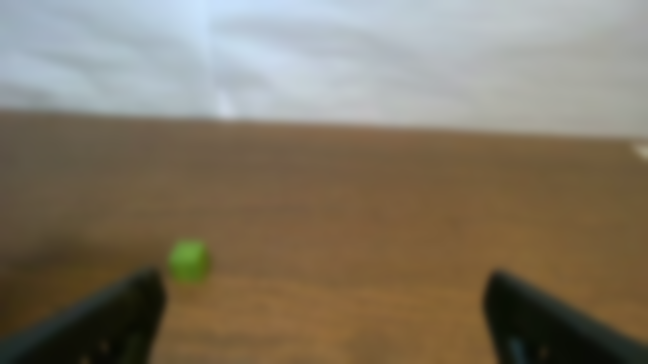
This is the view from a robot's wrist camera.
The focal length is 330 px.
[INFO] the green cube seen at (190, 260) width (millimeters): 36
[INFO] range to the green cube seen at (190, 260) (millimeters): 297
